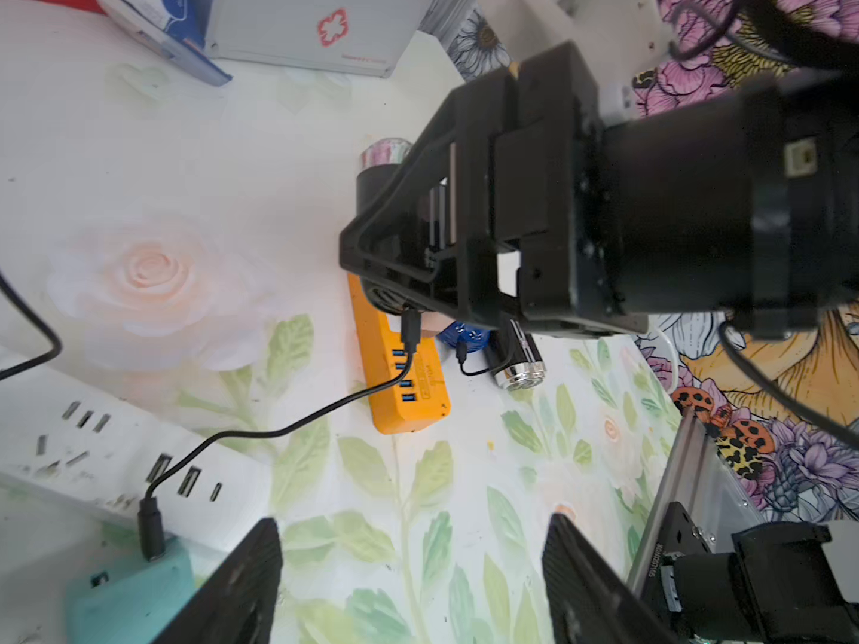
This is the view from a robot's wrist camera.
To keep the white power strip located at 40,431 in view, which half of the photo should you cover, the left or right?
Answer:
right
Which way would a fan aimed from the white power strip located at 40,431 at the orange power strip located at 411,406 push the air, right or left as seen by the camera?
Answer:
right
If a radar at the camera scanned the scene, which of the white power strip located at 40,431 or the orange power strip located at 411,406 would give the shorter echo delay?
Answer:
the white power strip
